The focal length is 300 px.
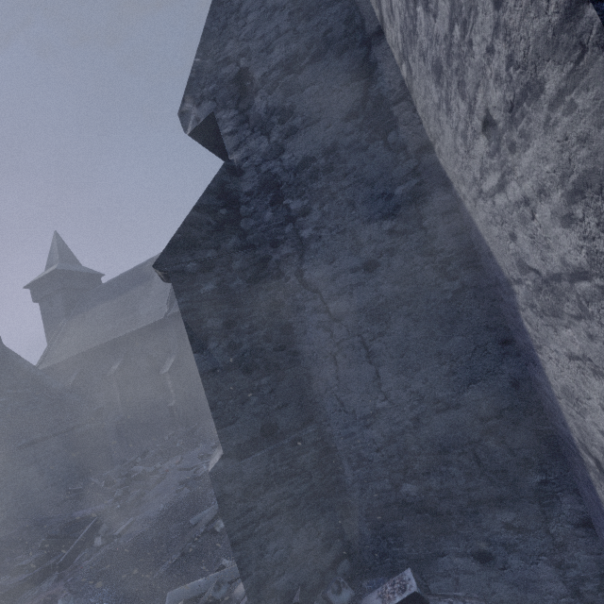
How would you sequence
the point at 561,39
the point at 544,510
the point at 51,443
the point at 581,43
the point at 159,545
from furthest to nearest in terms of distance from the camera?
the point at 51,443 → the point at 159,545 → the point at 544,510 → the point at 561,39 → the point at 581,43

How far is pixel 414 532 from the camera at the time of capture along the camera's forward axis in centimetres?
348

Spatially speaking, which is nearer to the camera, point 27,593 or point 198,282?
point 198,282

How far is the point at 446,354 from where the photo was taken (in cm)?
335

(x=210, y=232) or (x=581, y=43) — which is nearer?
(x=581, y=43)

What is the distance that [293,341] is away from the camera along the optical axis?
3.98 meters

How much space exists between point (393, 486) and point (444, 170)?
3637mm

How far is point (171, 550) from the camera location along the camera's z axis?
6.09 metres

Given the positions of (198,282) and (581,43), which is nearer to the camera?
(581,43)

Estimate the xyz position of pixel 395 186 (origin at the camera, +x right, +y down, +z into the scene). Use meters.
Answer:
(1.10, -1.35, 3.54)

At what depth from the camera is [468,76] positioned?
192 centimetres

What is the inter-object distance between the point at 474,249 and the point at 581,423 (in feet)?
5.88

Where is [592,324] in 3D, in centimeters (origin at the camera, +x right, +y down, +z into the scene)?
(155, 12, 162)

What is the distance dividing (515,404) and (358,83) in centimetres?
407

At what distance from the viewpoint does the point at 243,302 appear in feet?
12.9

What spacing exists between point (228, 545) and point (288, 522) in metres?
3.13

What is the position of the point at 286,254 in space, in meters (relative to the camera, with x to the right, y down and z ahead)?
(-0.21, -0.63, 4.01)

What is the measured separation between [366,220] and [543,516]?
361 cm

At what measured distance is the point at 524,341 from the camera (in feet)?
9.30

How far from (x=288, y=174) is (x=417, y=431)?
356cm

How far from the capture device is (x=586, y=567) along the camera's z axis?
2.93m

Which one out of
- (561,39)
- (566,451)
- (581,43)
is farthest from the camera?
(566,451)

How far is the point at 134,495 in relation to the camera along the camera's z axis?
9852 millimetres
